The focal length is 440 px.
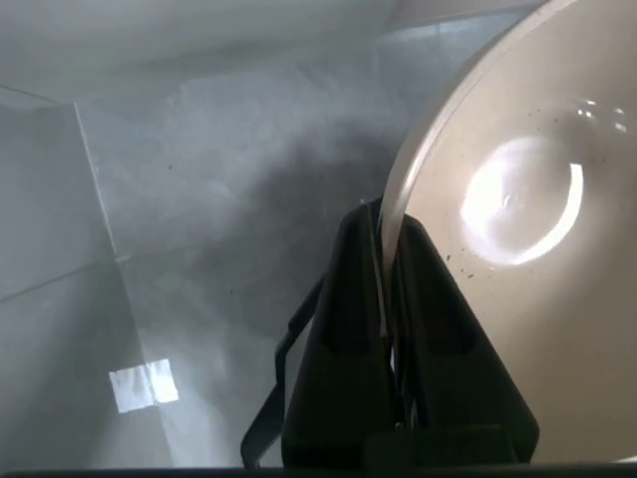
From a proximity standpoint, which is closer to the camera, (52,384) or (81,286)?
(52,384)

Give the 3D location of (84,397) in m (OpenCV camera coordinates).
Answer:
(-0.300, 0.204, 0.572)

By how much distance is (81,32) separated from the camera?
1.326 ft

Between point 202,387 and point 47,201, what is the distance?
1.250ft

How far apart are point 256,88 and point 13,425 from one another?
509 mm

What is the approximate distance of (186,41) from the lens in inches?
18.76

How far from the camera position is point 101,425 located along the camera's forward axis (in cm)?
59.5

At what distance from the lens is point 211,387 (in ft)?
2.478

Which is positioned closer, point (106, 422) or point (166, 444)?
point (106, 422)

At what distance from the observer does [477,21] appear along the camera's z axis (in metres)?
0.644

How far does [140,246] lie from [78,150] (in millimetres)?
163

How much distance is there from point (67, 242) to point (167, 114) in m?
0.228

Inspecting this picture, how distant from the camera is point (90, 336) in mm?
609

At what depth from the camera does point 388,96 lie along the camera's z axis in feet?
2.171

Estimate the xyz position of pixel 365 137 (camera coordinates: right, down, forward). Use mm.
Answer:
(74, -158, 674)

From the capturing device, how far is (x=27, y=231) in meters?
0.530

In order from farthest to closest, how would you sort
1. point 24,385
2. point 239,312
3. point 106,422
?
point 239,312 → point 106,422 → point 24,385

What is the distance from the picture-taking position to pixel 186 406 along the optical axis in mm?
761

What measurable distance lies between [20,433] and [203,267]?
31.6cm

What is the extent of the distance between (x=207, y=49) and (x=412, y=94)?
0.310 m

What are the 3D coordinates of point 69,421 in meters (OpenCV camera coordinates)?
(-0.299, 0.220, 0.537)

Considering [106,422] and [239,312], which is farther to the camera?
[239,312]

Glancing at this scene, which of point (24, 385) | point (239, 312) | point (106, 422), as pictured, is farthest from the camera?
point (239, 312)
